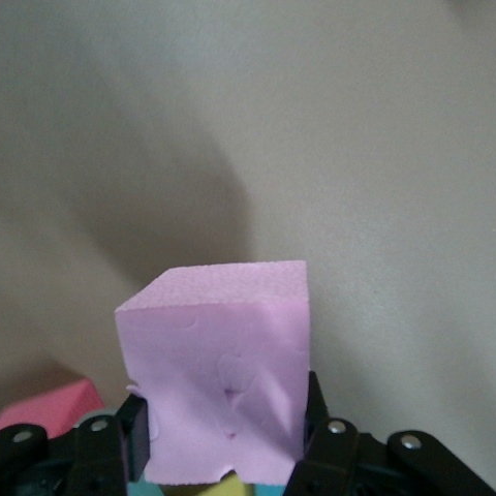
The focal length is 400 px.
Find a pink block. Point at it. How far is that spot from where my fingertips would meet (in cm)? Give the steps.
Where the fingertips would meet: at (231, 403), depth ≈ 16.4 cm
Pink block: at (215, 336), depth ≈ 11.8 cm
Ahead = object depth - fingertip depth = 11.8 - 16.4 = -4.6 cm
Right of the fingertips ≈ -0.2 cm
Down from the fingertips ≈ -3.8 cm
Straight-line distance = √(ahead² + right² + down²) = √((-4.6)² + (-0.2)² + (-3.8)²) = 6.0 cm
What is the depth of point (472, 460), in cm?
28.9
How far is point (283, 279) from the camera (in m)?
0.140
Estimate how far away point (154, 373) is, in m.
0.124
